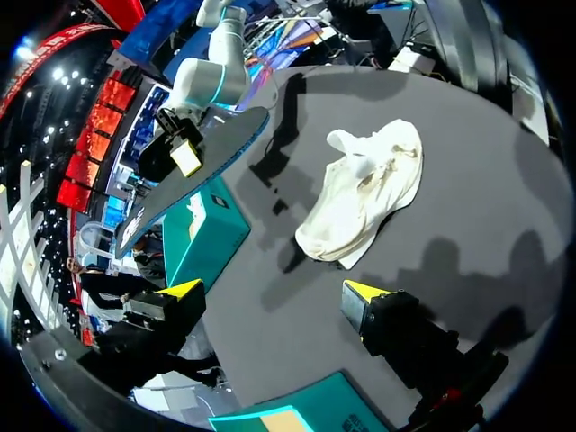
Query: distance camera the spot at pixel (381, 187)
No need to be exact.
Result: 24 centimeters
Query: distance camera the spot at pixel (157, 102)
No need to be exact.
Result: 430 centimeters
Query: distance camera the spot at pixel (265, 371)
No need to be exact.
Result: 34 centimeters
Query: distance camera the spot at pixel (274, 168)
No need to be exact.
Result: 53 centimeters
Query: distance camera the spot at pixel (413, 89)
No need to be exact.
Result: 29 centimeters
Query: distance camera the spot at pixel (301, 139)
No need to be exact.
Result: 49 centimeters
